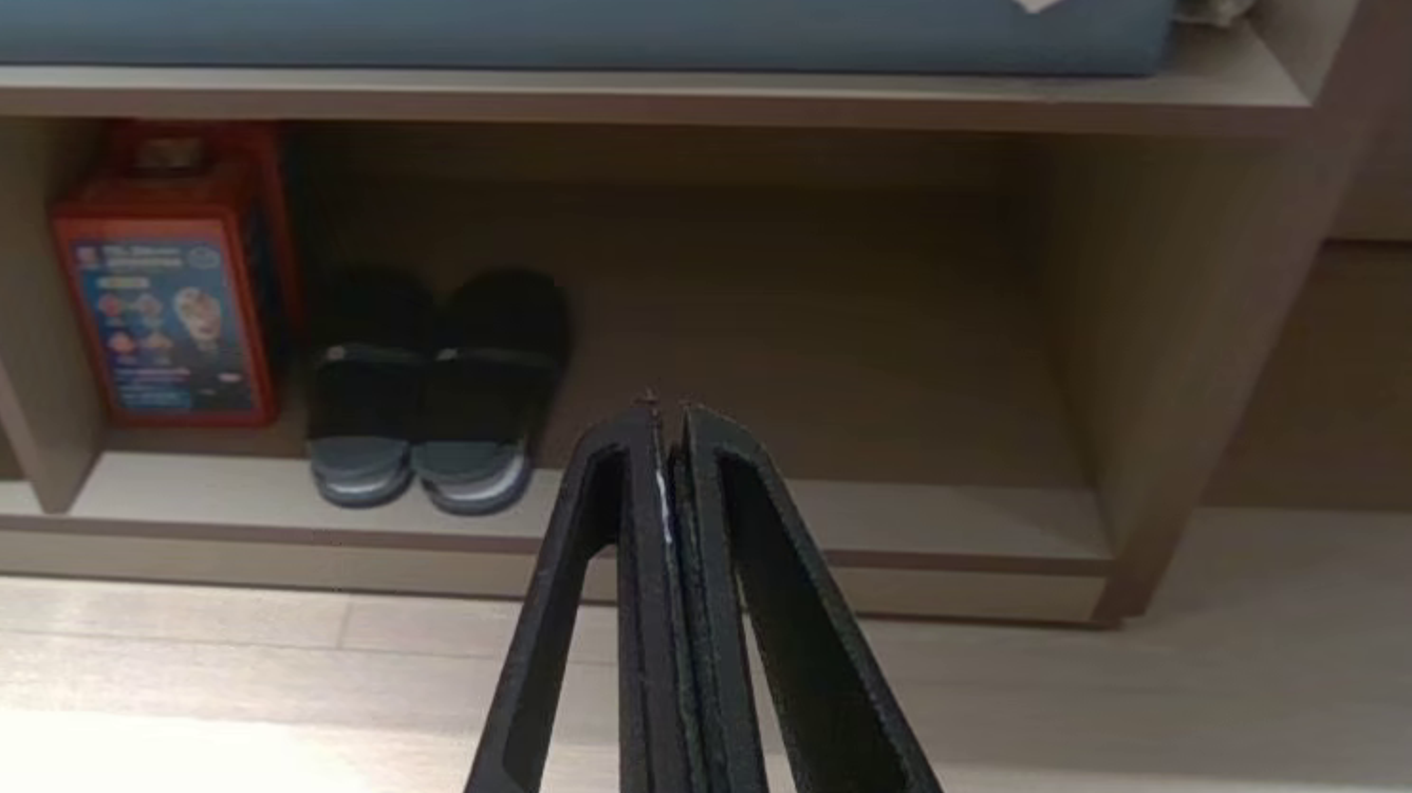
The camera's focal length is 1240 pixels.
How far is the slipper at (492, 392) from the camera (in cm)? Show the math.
Real size ~ 10.1 cm
Edges: (427, 377), (549, 405)
Apparent size = sqrt((549 - 427)**2 + (405 - 377)**2) = 125 px
Distance from the camera = focal length * real size / apparent size = 1240 * 10.1 / 125 = 100.2 cm
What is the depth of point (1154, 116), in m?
0.659
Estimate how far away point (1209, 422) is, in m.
0.794
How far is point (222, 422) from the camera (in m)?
1.003
